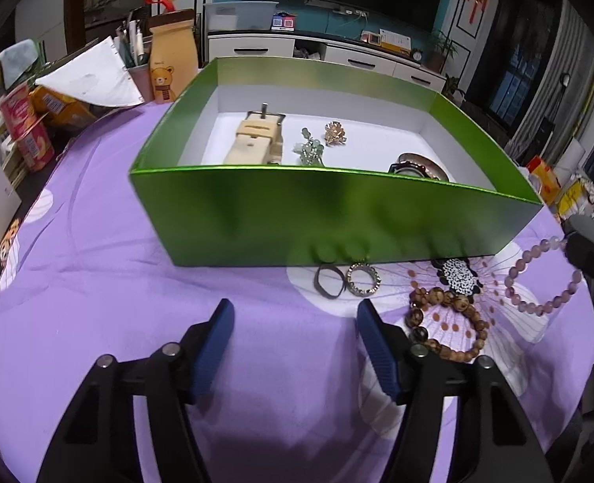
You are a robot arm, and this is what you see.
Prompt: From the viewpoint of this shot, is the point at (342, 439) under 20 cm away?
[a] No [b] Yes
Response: b

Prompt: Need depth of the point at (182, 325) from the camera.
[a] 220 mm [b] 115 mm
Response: b

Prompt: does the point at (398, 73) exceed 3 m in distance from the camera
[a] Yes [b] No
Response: b

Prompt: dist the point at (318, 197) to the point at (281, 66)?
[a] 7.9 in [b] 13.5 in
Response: a

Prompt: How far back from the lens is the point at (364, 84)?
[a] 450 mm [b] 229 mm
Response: b

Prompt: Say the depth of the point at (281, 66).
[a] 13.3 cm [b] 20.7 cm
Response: b

